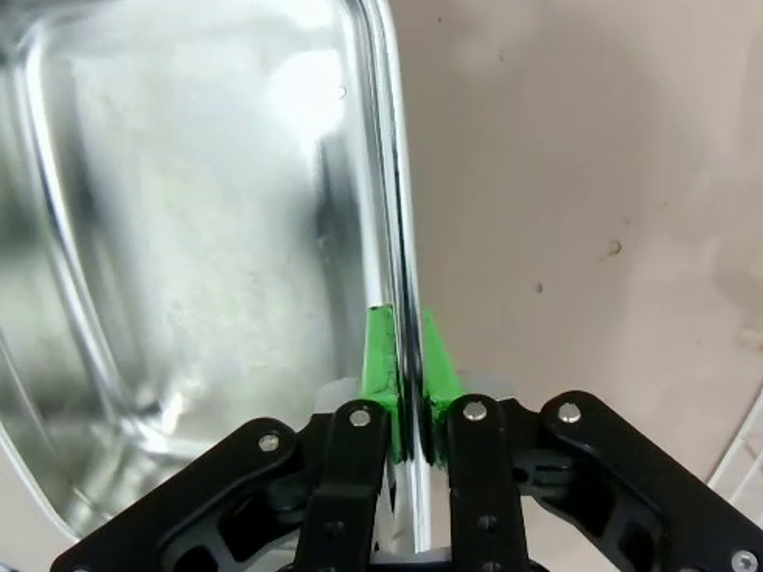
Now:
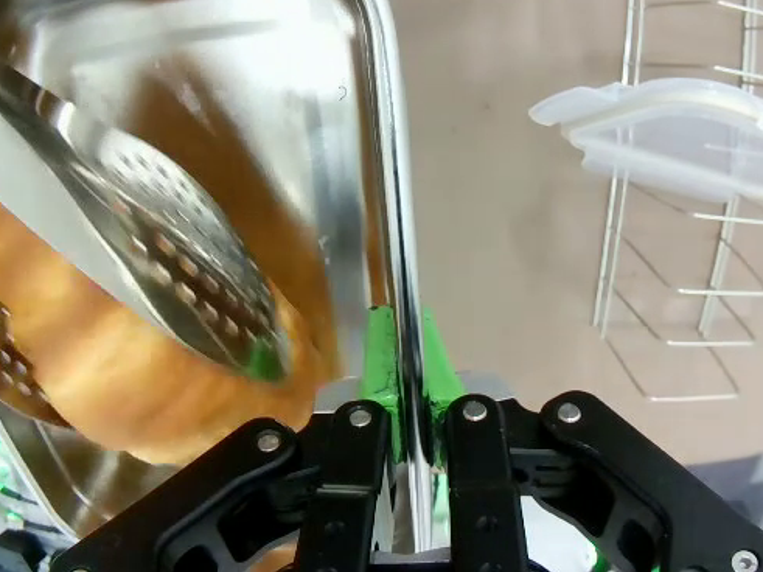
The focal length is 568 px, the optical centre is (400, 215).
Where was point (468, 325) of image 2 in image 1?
hidden
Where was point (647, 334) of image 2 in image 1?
hidden
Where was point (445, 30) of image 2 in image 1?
[568, 83]
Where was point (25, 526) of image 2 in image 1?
out of view
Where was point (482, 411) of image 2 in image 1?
on the gripper
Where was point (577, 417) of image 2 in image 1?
on the gripper
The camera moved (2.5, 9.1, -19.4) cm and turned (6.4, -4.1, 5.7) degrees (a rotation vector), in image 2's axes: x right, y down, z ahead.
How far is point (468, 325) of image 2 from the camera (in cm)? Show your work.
Match in image 1: hidden, so can't triangulate
Estimated depth ~ 39.6 cm
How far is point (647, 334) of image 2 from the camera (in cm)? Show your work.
Match in image 1: hidden, so can't triangulate
Estimated depth ~ 39.3 cm
